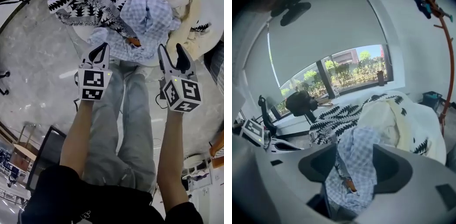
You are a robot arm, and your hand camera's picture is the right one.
> From this vantage point, how far off is the black bag located at (299, 103)?
0.781 meters
> Hey, which is nearer the camera, the black-and-white leaf-print cloth located at (339, 115) or the spot at (352, 99)?
The black-and-white leaf-print cloth located at (339, 115)
> The spot at (372, 121) or the cream garment located at (386, 118): which one is farther away from the camera?
The spot at (372, 121)
> How far away from the viewer does the spot at (395, 140) sit?
0.207 meters
> Can you tell how far the spot at (374, 81) is from the camera?
0.848 meters
> Compare the depth of the spot at (346, 64) and the spot at (400, 70). Which is farther?
The spot at (346, 64)
> I want to know how far the spot at (414, 116) is from the camera.
0.252 meters
> Measure the spot at (414, 116) to the black bag located at (299, 103), straight line.
1.111 meters
